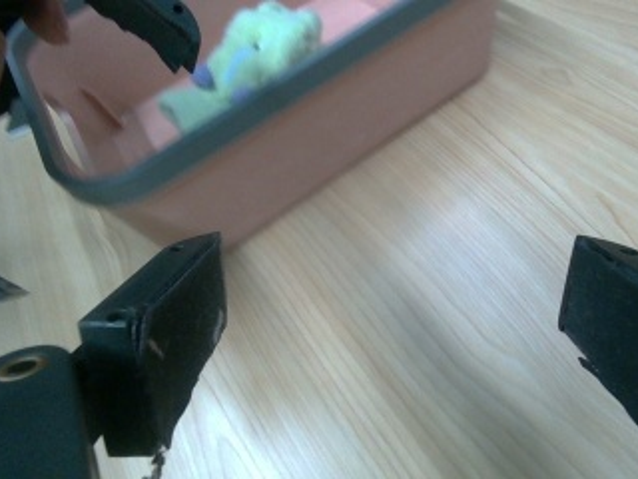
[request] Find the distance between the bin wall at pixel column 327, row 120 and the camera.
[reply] 0.227 metres.
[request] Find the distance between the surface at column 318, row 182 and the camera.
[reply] 0.259 metres.
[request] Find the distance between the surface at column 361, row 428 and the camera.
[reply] 0.192 metres.
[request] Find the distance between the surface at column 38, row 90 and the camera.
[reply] 0.270 metres.
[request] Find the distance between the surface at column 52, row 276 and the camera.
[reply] 0.291 metres.
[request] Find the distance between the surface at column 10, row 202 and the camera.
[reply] 0.342 metres.
